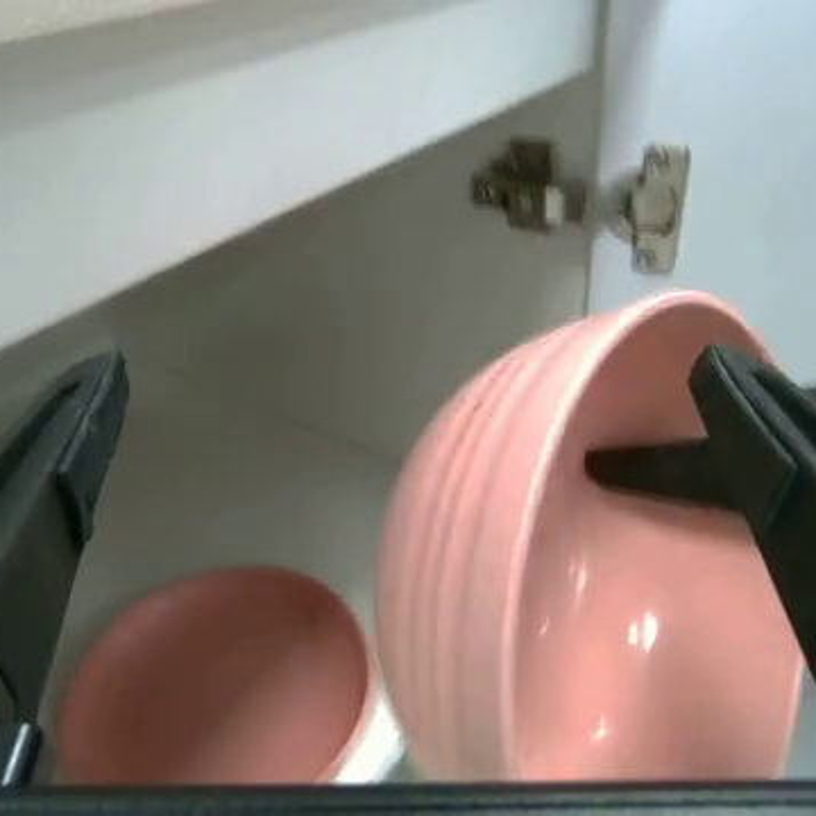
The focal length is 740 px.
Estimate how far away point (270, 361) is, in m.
0.549
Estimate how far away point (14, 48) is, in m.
0.128
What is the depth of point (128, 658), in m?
0.420
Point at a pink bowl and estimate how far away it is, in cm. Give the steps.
Location: (216, 699)
Edge pixels: (75, 675), (368, 675)
Apparent size = 368 - 75 = 293 px
Actual size: about 16.5 cm
Distance from the camera = focal length * actual size / apparent size = 740 * 16.5 / 293 = 41.7 cm
